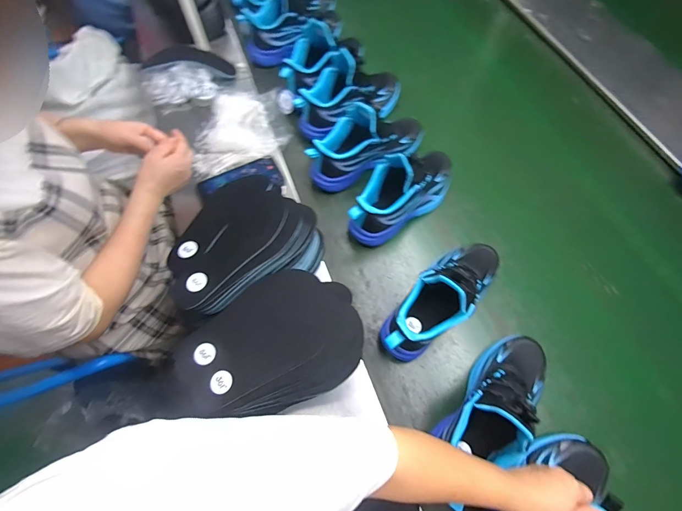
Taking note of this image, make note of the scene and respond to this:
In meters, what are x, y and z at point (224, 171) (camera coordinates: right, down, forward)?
(-0.244, -0.176, 0.704)

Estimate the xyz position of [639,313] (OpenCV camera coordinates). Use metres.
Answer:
(0.555, 0.108, 0.626)

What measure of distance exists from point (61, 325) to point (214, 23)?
0.832 metres

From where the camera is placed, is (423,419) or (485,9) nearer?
(423,419)

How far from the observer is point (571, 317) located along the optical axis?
2.016 ft

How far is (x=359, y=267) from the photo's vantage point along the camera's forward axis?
2.098ft

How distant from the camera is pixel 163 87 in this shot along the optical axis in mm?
774

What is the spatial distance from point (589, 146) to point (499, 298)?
0.530m

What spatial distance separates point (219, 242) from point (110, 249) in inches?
5.68

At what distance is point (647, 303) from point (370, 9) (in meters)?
1.108

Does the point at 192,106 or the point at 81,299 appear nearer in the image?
the point at 81,299

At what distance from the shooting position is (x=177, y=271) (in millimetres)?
507

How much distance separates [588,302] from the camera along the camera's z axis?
0.620 m

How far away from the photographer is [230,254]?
0.503 metres

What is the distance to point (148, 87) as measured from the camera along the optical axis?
0.787 meters

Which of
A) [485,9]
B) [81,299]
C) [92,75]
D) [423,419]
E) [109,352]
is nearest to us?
[81,299]

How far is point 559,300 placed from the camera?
2.050 ft

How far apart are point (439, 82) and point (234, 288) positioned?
35.89 inches

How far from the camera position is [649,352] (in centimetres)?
59.6

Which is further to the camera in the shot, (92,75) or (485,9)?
(485,9)

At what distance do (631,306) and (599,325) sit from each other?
0.079 metres

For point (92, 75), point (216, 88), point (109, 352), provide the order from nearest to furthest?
point (109, 352)
point (216, 88)
point (92, 75)

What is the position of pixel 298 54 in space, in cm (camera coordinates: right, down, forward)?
(-9.6, -45.7, 76.7)
